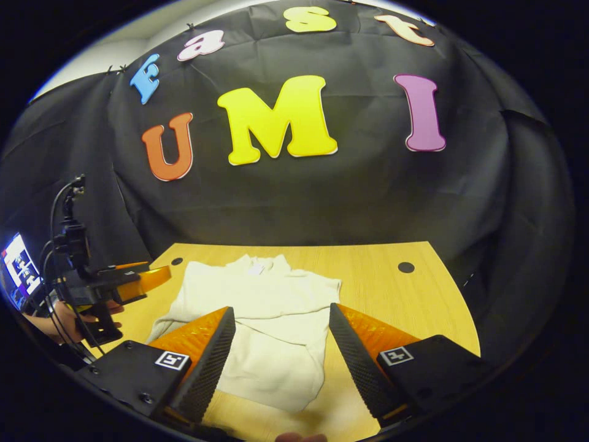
Query: I'd like the distance from the camera to the spot at pixel <191, 257>. In centimeters, please.
Result: About 73.6 cm.
Query: I'd like the distance from the camera to the spot at pixel <223, 165>. In centimeters, please.
Result: About 64.8 cm.
Query: I'd like the distance from the camera to the spot at pixel <428, 158>. In centimeters, please.
Result: About 50.4 cm.
Query: I'd like the distance from the camera to the spot at pixel <339, 197>. In centimeters, please.
Result: About 63.0 cm.
Query: I'd like the distance from the camera to the spot at pixel <177, 352>. In centimeters, please.
Result: About 6.8 cm.
Query: I'd like the distance from the camera to the spot at pixel <166, 253>. In centimeters, please.
Result: About 78.9 cm.
